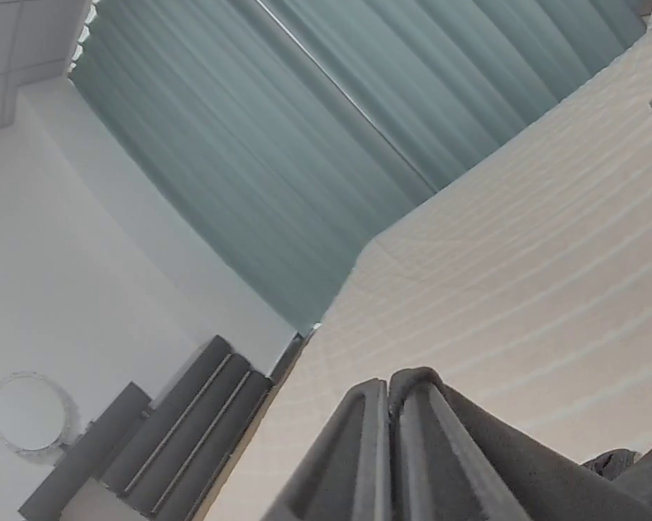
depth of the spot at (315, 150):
7 ft
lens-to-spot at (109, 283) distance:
8 ft
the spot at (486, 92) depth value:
5 ft
